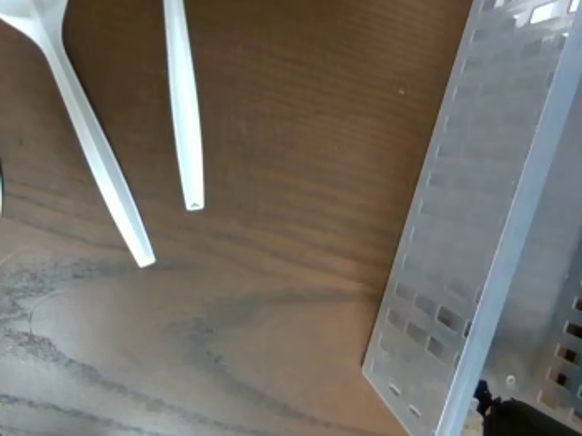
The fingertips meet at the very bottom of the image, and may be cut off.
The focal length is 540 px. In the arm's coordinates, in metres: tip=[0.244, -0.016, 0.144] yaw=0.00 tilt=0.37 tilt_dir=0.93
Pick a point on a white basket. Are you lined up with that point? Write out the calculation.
White basket: at (581, 252)
Spot straight below the gripper: (155, 255)
Gap right in the image ≈ 0.226 m
Gap up in the image ≈ -0.005 m
Image right, in the arm's axes = (cos(yaw), sin(yaw)) = (cos(0.00), sin(0.00)) = (1.000, 0.000)
Image up, in the arm's axes = (-sin(yaw), cos(yaw)) = (0.000, 1.000)
Move = gap right × image right + gap up × image up = 0.226 × (1.000, 0.000) + (-0.005) × (0.000, 1.000) = (0.226, -0.005) m
New position = tip + move = (0.244, -0.016) + (0.226, -0.005) = (0.470, -0.021) m
Distance to move = √(0.226² + (-0.005)²) = 0.226 m
Lined up (within 0.02 m)? 0.226 ≥ 0.02, so no
